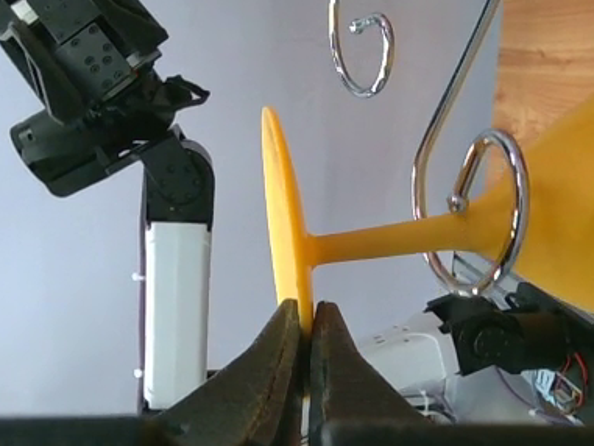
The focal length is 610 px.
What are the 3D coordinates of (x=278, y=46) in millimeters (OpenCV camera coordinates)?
(-24, -239, 827)

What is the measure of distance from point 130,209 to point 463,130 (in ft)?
1.623

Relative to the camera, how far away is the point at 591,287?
14.9cm

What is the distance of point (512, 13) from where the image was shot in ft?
2.533

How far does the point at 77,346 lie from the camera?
887mm

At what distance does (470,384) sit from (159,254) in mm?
573

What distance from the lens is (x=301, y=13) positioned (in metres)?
0.821

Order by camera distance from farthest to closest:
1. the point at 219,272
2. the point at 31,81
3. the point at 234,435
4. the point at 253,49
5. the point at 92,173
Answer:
the point at 219,272 → the point at 253,49 → the point at 92,173 → the point at 31,81 → the point at 234,435

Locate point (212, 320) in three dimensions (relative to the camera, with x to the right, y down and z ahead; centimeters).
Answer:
(-12.4, 14.5, 91.2)

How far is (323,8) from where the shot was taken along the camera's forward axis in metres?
0.824

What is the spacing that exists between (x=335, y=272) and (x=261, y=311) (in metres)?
0.128

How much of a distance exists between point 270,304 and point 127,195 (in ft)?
0.858

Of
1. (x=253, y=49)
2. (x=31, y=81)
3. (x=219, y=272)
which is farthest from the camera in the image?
(x=219, y=272)

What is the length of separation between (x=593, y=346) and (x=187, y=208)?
0.427 m

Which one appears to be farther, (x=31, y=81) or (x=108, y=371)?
(x=108, y=371)

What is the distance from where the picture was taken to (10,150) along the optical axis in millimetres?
803

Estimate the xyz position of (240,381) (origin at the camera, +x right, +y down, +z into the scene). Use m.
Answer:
(-0.009, 0.024, 0.094)

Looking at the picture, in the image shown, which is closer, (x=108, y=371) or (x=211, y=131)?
(x=211, y=131)

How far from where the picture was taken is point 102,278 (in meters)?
0.867

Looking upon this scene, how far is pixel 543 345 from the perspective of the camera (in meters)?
0.625

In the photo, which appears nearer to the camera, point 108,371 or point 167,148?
point 167,148

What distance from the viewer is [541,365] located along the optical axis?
24.87 inches

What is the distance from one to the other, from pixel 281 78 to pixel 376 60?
0.452 ft
